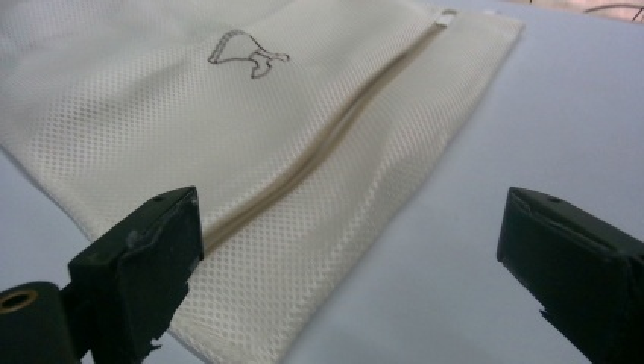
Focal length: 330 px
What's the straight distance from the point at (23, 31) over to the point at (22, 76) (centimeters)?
Estimated: 7.0 centimeters.
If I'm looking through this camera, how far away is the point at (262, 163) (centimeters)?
Estimated at 22.4 centimeters.
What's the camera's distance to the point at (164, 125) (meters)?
The point at (164, 125) sits about 0.256 meters away.
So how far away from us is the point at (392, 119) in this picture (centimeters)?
Looks like 22.4 centimeters.
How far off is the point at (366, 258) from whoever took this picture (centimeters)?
Roughly 18.3 centimeters.
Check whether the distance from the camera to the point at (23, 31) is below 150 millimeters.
no
